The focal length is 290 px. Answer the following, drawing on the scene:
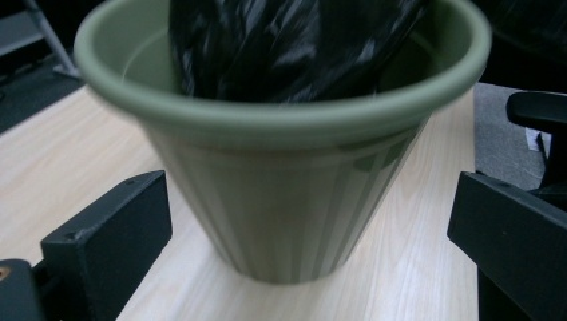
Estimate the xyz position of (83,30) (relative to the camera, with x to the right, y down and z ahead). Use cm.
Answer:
(-10.5, -6.9, 15.1)

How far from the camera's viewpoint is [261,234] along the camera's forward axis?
183mm

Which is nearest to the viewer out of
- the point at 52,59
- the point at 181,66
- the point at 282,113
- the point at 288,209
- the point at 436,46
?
the point at 282,113

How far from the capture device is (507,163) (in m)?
1.204

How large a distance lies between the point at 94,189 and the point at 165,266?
0.473ft

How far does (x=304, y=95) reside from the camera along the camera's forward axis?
18.3cm

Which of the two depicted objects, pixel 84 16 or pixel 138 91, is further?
pixel 84 16

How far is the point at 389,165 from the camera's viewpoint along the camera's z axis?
6.02 inches

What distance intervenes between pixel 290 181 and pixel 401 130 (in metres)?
0.055

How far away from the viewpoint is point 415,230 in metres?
0.284

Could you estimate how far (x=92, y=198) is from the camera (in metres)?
0.323

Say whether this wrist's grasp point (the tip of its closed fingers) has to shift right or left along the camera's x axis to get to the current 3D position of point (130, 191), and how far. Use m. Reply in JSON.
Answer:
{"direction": "left", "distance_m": 0.046}

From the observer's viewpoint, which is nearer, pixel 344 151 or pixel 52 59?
pixel 344 151

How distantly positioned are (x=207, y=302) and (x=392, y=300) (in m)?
0.154

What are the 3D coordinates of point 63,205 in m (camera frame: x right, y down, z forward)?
(-0.243, 0.049, 0.318)

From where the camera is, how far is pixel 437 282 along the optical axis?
249 mm

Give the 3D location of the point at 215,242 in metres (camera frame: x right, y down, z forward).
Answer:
(-0.055, 0.066, 0.234)

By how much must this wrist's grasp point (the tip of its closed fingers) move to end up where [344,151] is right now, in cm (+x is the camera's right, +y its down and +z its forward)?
(1.7, -1.1, 1.4)

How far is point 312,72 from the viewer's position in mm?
181

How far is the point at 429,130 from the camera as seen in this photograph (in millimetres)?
388

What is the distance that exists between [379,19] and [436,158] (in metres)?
0.236

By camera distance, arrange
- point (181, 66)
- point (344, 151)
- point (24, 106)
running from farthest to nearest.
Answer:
point (24, 106), point (181, 66), point (344, 151)

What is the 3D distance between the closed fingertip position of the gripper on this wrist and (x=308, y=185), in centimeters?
3.0

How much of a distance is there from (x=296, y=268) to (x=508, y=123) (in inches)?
63.06

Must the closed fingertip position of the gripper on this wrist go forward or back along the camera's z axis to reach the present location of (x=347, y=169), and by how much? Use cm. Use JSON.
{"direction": "forward", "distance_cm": 2.4}

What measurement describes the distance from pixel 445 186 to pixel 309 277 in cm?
19.0

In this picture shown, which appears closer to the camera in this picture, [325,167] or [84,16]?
[325,167]
